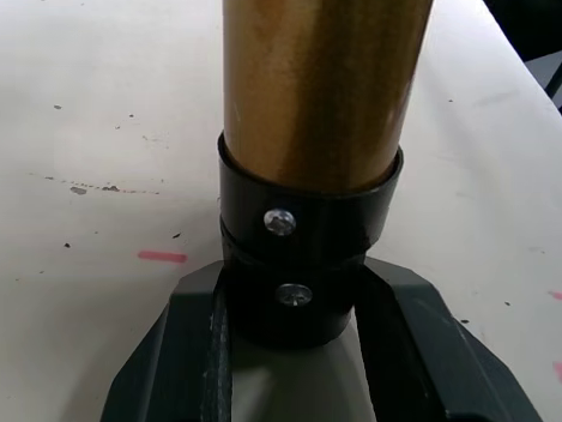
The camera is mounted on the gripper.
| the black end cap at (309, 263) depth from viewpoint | 7.9 centimeters |
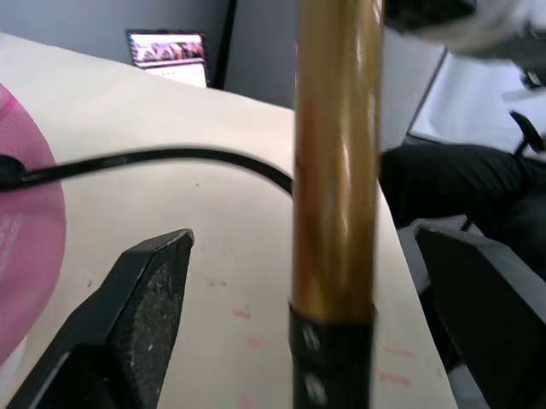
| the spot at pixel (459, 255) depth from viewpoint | 8.0 centimeters |
